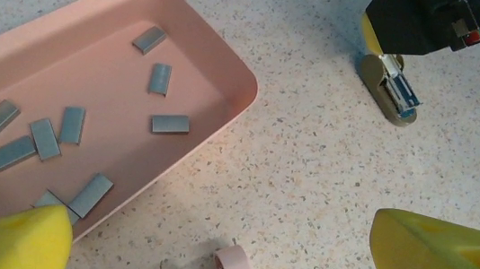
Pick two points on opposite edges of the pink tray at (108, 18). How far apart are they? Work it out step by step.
True size ~ 13.1 cm
Opposite edges: (16, 29), (141, 192)
Size in the image = sqrt((141 - 16)**2 + (192 - 29)**2) = 205 px
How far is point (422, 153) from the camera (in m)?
0.284
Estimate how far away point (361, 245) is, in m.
0.239
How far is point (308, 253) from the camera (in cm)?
23.0
